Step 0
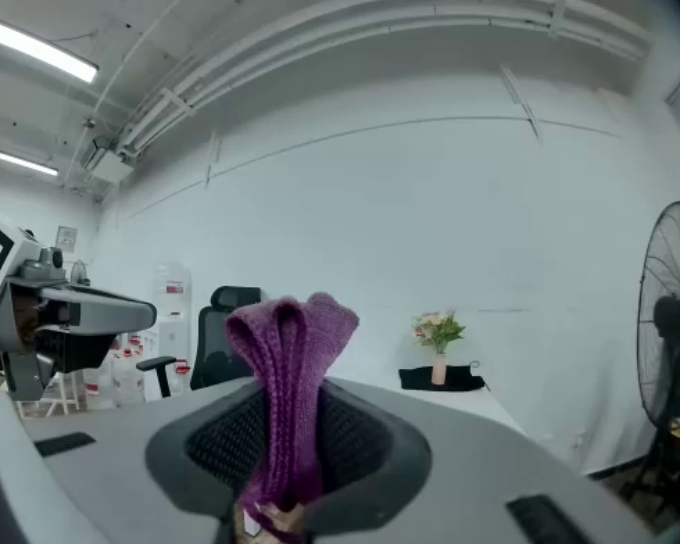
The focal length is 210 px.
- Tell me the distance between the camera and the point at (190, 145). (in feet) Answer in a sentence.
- It's roughly 6.0 ft from the lens.
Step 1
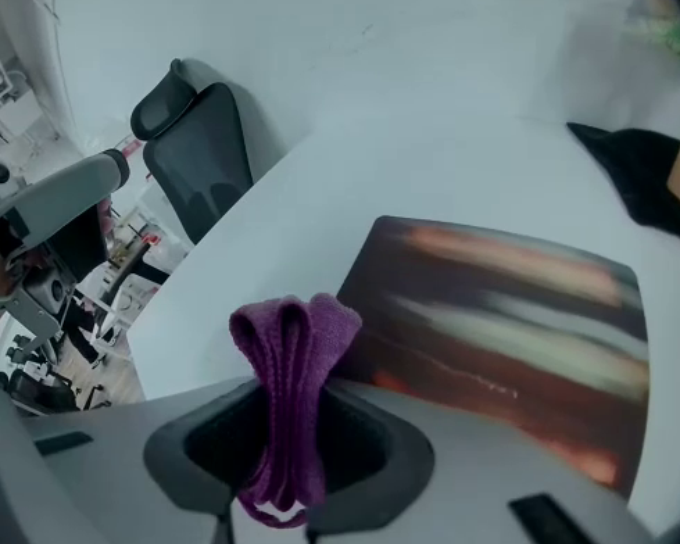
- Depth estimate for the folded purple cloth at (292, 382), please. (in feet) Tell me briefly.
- Approximately 0.3 ft.
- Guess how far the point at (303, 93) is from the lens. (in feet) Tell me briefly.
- Estimated at 1.3 ft.
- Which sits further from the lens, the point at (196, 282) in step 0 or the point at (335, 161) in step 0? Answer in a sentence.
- It's the point at (196, 282) in step 0.
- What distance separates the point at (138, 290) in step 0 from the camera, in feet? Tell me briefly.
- Close to 5.9 ft.
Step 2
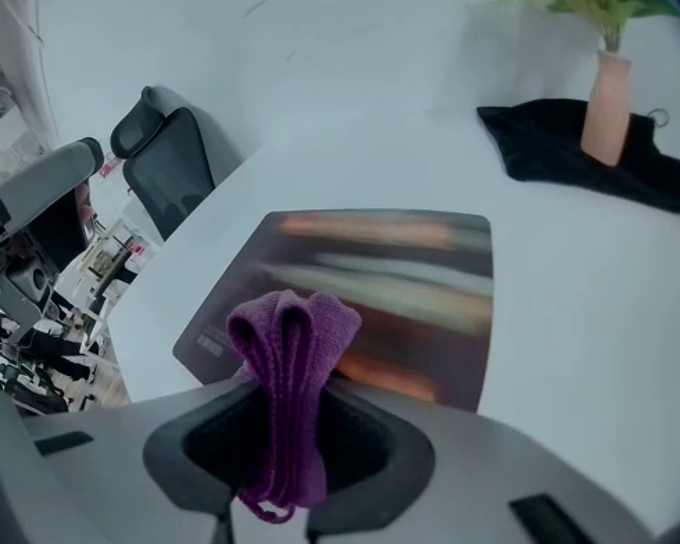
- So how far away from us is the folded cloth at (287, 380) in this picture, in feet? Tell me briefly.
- Somewhere near 0.3 ft.
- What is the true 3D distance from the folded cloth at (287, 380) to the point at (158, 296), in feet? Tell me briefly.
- approx 0.9 ft
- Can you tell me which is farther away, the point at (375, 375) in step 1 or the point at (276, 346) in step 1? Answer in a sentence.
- The point at (375, 375) in step 1 lies farther out.
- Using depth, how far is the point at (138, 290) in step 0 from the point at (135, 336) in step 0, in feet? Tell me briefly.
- Best guess: 2.9 ft.
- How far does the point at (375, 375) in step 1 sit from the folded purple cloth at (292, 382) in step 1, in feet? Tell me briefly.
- Just about 0.2 ft.
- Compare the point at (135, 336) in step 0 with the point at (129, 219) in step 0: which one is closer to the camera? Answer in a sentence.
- The point at (135, 336) in step 0 sits closer.
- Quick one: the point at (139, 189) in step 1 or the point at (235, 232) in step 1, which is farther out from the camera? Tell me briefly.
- Probably the point at (139, 189) in step 1.
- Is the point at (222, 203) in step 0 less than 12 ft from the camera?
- Yes
